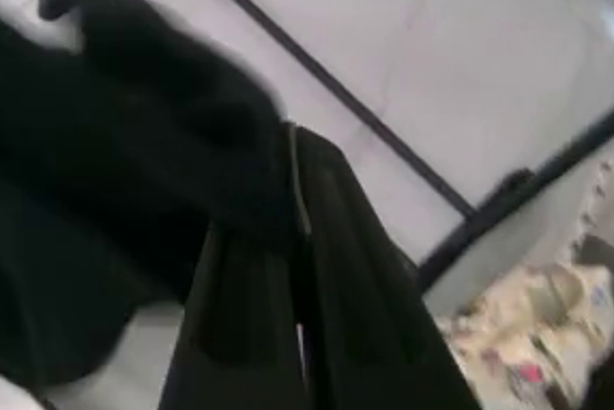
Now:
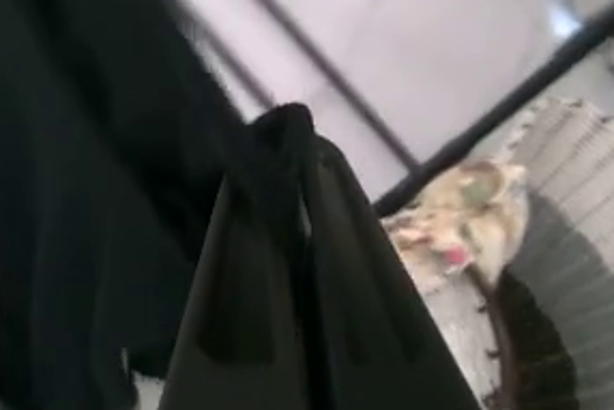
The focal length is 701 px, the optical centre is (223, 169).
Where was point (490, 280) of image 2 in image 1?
[574, 402]
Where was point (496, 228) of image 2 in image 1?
[579, 341]
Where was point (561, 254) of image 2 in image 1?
out of view
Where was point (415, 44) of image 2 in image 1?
[456, 70]
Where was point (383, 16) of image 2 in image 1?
[417, 43]
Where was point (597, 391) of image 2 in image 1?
out of view
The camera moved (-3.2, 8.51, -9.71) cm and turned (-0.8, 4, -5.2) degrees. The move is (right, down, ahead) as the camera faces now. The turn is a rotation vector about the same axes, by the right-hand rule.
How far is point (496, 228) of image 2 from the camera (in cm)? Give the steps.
Same point in image 1: (579, 341)
Lens distortion: small
Corrected for the turn = (579, 341) rotated by (0.8, -4, 5.2) degrees = (503, 354)
Parallax in y = 354 - 228 = 126 px
Pixels from centre = 354 - 169 = 185 px
Depth = (focal length · move down - pixels from centre · move ahead) / parallax = (701 · 8.51 - 185 · (-9.71)) / 126 = (5965.51 - (-1796.35)) / 126 = 7761.86 / 126 = 61.6 cm
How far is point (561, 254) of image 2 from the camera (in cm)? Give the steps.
Same point in image 1: out of view, so can't triangulate
Depth by eye ≈ 90.6 cm
